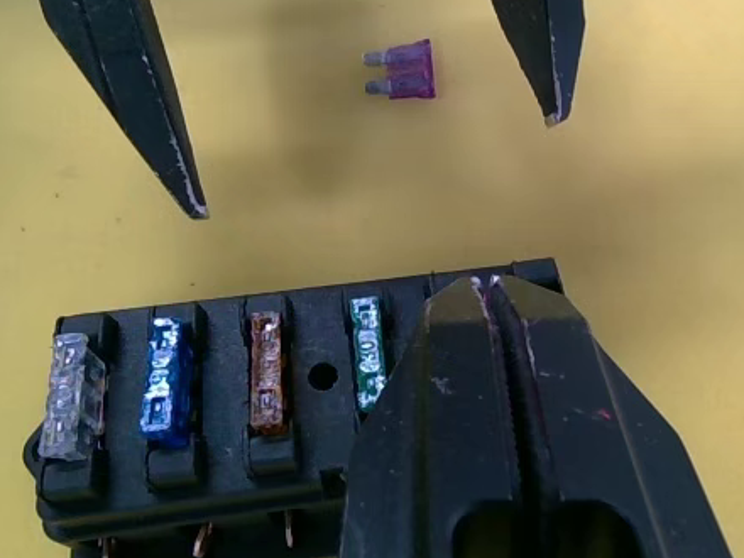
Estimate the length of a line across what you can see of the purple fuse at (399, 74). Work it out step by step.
True span ≈ 1.4 cm
Endpoints: (398, 46), (401, 98)
Span in pixels = √((401 − 398)² + (98 − 46)²) = 52 px
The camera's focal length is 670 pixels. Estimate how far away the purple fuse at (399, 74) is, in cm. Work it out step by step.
Depth = focal length × true span / span in pixels = 670 × 1.4 / 52 = 18.0 cm
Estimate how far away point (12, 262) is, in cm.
15.2
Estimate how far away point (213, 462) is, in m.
0.11
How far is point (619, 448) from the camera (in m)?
0.06
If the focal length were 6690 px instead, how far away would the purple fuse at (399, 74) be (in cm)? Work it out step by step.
Depth = focal length × true span / span in pixels = 6690 × 1.4 / 52 = 180.1 cm
